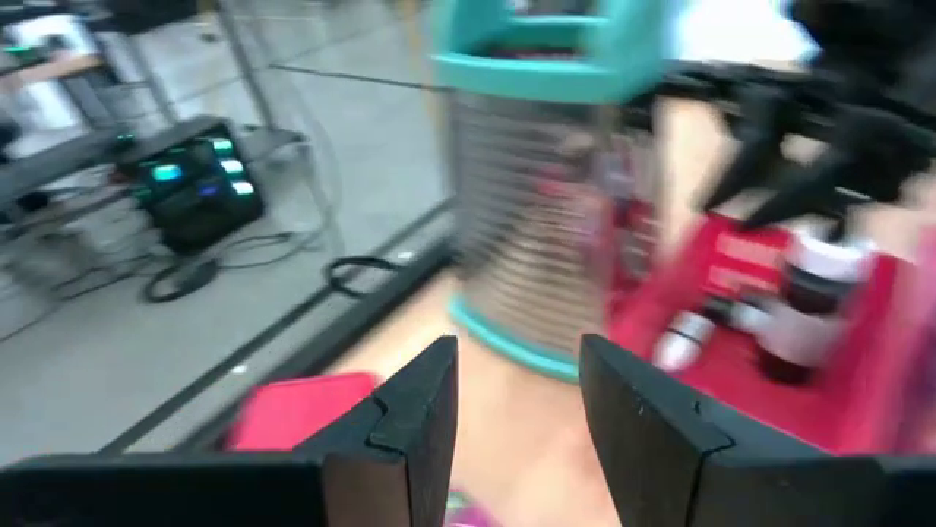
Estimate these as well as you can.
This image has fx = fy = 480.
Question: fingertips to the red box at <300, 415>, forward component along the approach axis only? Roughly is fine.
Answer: Around 9 centimeters

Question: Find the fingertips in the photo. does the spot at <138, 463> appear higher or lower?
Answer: Lower

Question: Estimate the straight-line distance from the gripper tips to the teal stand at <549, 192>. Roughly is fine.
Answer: Around 15 centimeters

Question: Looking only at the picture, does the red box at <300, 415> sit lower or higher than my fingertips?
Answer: Lower

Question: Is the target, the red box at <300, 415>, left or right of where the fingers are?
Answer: Left

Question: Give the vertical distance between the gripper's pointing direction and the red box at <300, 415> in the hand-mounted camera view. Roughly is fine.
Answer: 8 centimeters down

